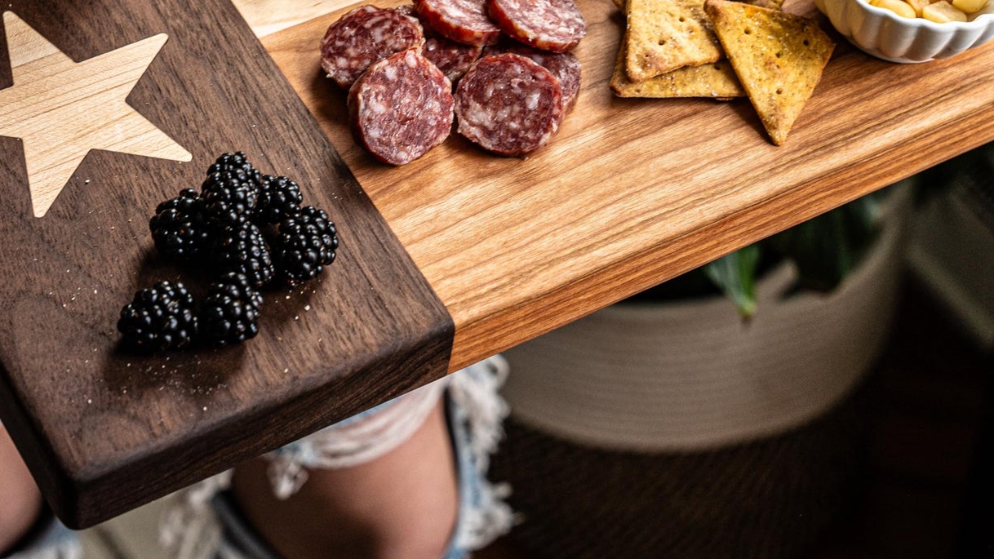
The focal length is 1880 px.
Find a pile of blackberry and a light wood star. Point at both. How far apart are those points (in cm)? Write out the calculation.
Pile of blackberry: pixel (231, 255), depth ≈ 60.6 cm
Light wood star: pixel (64, 109), depth ≈ 65.3 cm
Difference in the image plane ≈ 7.8 cm
Depth difference = 65.3 − 60.6 = 4.7 cm
Total distance = √(difference in the image plane² + depth difference²) = √(7.8² + 4.7²) = 9.1 cm
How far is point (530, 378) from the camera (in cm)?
98.2
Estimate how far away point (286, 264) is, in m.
0.61
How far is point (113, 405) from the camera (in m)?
0.59
